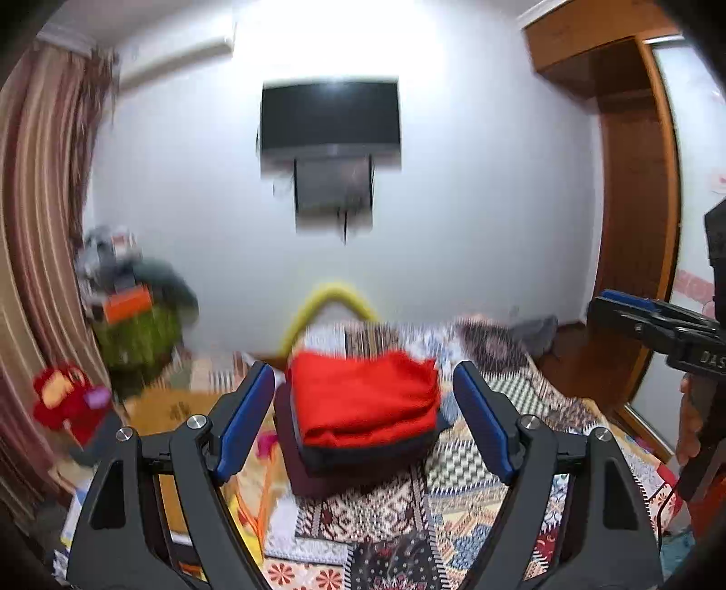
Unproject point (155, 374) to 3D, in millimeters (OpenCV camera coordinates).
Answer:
(-1098, 427, 1122)

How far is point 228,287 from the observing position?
4.770 ft

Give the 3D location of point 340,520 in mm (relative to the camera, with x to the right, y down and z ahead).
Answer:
(-38, 369, 340)

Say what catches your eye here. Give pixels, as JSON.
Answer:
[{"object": "wooden wardrobe", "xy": [635, 182]}]

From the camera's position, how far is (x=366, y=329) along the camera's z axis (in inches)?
34.66

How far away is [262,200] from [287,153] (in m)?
0.283

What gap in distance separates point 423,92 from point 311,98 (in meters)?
0.617

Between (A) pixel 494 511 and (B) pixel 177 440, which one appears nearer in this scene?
(B) pixel 177 440

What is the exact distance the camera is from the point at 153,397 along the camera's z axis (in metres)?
0.661

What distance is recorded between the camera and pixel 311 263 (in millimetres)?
1480

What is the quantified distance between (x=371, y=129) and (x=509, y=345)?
3.797 ft

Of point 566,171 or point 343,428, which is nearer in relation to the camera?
point 343,428

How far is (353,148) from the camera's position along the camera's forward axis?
1.239 meters

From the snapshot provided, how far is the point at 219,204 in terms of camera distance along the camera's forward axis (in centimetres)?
129.7

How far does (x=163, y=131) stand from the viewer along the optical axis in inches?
42.79

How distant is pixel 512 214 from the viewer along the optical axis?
59.89 inches

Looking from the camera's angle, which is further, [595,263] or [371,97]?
[595,263]

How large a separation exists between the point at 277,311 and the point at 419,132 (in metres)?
1.280
